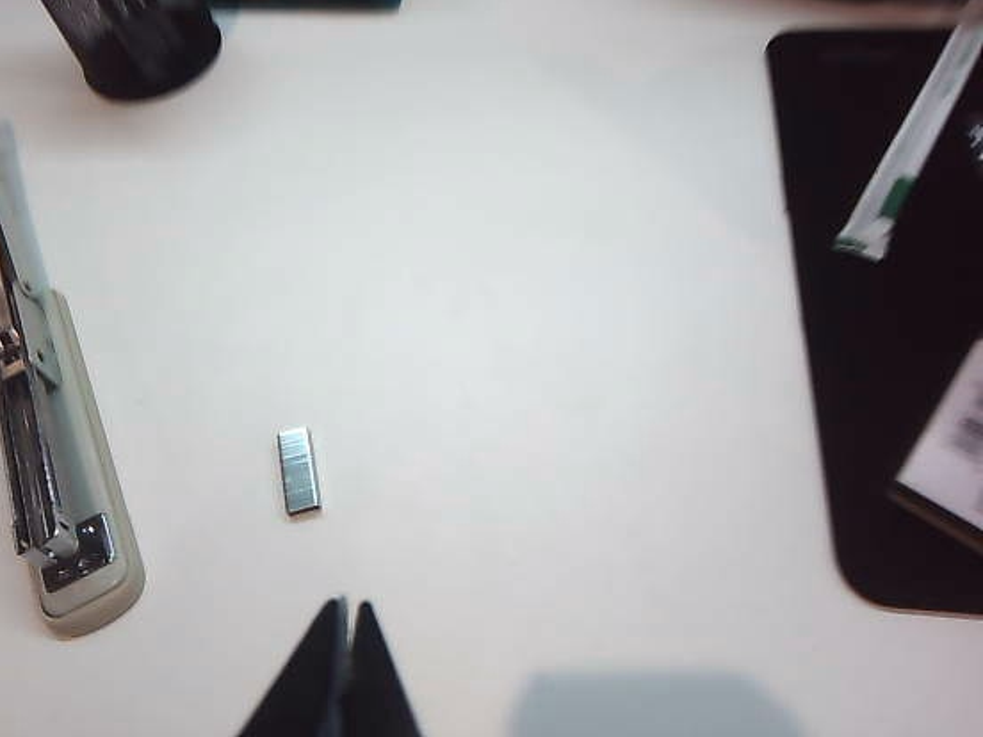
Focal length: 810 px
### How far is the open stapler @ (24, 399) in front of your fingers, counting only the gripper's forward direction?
19.4 cm

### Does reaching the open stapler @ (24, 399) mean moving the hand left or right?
left

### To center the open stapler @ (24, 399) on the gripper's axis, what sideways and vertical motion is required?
15.5 cm to the left and 12.1 cm down

